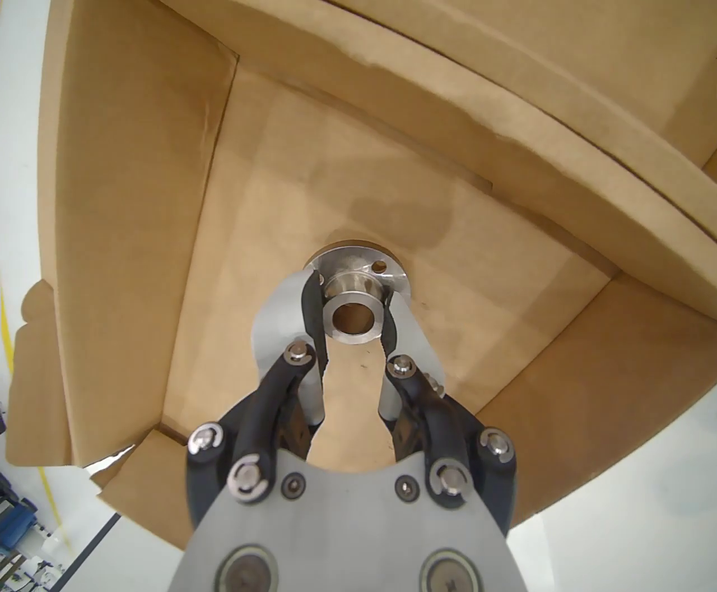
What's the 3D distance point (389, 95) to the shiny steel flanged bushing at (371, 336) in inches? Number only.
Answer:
3.7
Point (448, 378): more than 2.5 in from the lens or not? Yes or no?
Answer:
Yes.
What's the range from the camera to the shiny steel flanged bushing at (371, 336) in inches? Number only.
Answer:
5.1
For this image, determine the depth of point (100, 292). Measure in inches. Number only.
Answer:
5.2
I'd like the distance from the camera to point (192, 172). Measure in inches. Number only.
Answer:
5.3
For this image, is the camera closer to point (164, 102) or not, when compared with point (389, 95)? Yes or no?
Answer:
No.
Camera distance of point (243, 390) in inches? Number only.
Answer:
7.8
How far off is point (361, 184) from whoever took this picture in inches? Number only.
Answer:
5.0
